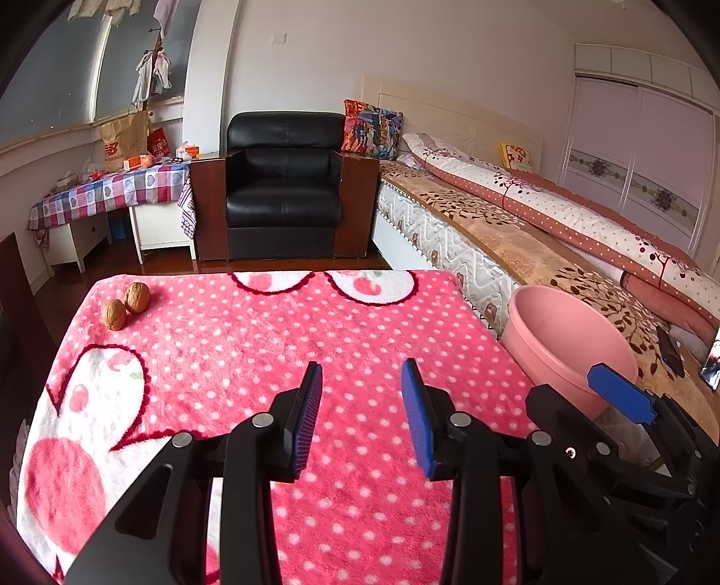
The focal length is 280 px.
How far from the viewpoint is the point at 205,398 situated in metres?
0.192

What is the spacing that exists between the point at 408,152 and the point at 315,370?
6.216 ft

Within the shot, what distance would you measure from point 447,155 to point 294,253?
37.85 inches

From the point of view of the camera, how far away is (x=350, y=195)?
1290 millimetres

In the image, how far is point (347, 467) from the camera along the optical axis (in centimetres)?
16.8

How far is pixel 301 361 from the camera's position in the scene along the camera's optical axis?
24.6 cm

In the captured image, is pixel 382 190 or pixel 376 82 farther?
pixel 376 82

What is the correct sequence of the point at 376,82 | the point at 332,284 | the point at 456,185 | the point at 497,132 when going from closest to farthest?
1. the point at 332,284
2. the point at 456,185
3. the point at 376,82
4. the point at 497,132

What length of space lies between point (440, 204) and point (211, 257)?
1.131 metres

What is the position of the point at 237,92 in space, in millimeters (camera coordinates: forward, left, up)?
(1359, 835, 1380)

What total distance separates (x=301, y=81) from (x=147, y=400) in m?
1.995

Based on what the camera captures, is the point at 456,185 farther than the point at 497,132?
No

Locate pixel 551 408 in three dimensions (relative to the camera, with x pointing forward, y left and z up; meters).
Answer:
(0.093, -0.083, -0.049)

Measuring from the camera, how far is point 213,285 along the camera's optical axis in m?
0.304

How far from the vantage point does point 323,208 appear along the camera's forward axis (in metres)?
1.279

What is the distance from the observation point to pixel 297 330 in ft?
0.909

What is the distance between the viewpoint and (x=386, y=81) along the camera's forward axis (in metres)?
1.478
